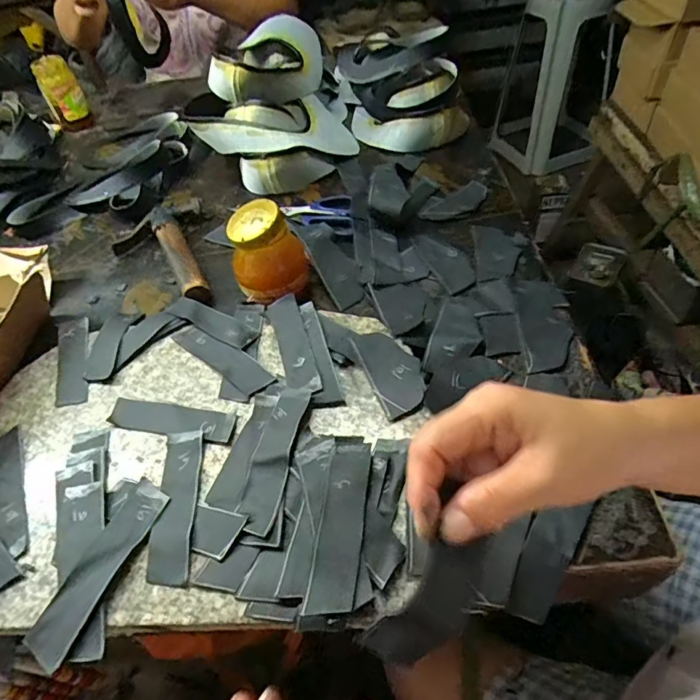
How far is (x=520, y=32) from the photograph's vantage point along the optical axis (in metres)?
2.154

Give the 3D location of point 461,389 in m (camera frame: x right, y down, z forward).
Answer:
(0.092, 0.033, 0.407)

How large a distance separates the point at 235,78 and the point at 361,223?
28.9 cm

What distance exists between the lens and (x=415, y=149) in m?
0.720

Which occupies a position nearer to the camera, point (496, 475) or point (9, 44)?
point (496, 475)

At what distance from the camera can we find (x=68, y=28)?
3.120 feet

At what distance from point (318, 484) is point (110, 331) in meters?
0.290

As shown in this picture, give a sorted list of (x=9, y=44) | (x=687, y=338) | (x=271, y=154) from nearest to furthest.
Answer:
(x=271, y=154)
(x=687, y=338)
(x=9, y=44)

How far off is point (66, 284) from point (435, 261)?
1.434 ft

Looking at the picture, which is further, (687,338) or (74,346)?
(687,338)

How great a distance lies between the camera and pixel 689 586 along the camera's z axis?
478 mm

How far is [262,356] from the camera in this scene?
17.65 inches

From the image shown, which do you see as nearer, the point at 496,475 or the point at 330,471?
the point at 496,475

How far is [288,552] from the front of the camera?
0.319 m

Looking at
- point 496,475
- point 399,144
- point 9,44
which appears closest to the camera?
point 496,475

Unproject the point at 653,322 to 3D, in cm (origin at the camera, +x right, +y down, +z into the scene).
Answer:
(77.8, -7.0, 125.8)

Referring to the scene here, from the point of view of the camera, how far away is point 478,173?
644 mm

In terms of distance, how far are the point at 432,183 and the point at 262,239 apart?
291 millimetres

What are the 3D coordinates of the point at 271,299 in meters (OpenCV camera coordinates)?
(-0.078, -0.050, 0.491)

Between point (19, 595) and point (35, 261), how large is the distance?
1.264ft

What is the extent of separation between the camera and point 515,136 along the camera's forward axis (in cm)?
203.8

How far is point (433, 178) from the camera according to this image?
25.38 inches

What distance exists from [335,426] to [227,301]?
220 mm
